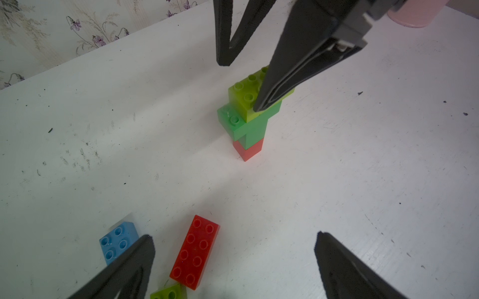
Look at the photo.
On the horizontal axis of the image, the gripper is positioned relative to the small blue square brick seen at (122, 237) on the right.
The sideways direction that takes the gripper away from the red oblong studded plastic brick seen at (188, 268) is right.
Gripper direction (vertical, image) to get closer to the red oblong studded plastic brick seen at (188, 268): down.
